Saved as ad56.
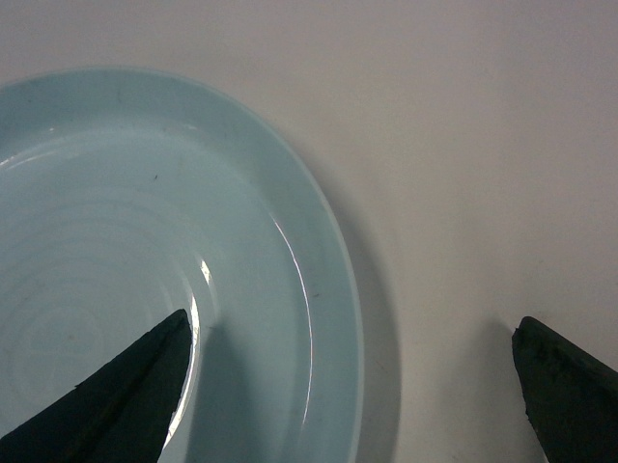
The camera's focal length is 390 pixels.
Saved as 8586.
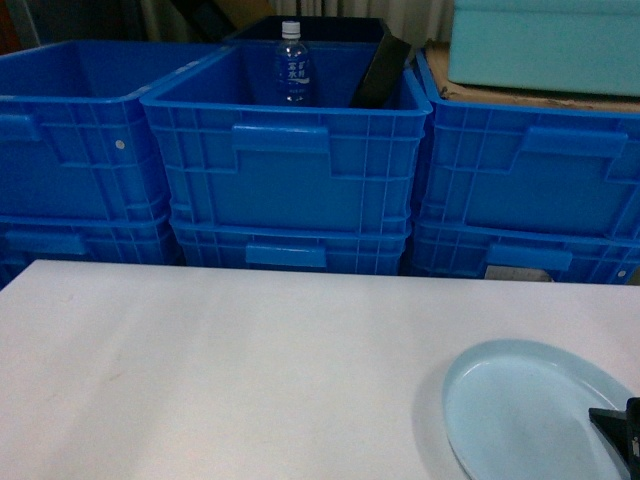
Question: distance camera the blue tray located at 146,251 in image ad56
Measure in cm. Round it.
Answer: 12 cm.

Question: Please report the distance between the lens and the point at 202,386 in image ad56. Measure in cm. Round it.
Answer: 10 cm.

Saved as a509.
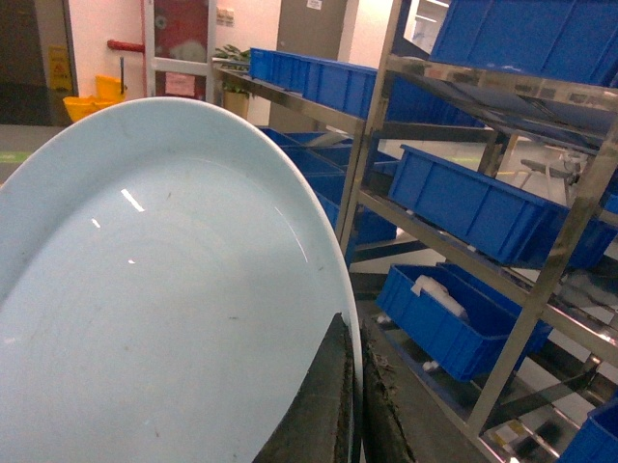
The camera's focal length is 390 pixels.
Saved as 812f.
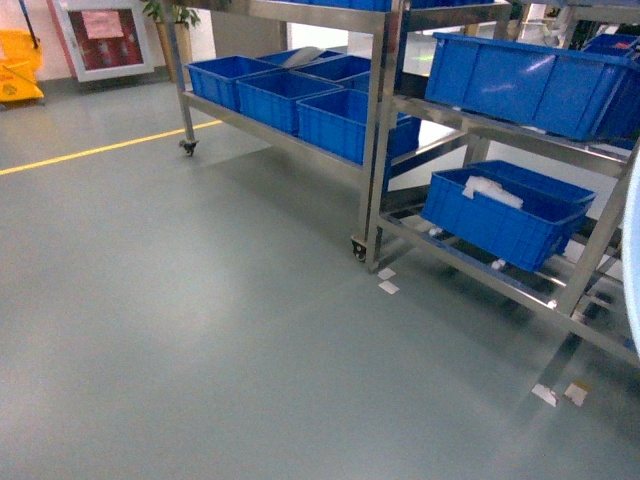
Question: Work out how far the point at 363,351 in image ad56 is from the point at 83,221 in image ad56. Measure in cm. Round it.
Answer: 10 cm.

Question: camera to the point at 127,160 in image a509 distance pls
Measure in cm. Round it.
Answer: 15 cm.

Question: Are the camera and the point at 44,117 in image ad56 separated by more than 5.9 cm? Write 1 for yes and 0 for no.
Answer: 1

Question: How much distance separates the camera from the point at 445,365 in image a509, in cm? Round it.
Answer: 120 cm.

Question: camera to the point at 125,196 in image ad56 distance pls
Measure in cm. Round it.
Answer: 13 cm.

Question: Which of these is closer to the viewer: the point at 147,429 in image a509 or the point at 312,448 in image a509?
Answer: The point at 312,448 in image a509.

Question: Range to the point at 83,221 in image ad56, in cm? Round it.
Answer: 12 cm.

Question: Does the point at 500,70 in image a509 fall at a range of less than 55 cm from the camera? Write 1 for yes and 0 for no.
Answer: 0

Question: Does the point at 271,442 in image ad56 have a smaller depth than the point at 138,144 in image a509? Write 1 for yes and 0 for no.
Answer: 1

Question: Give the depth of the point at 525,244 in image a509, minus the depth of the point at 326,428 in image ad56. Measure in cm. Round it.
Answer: 83 cm.

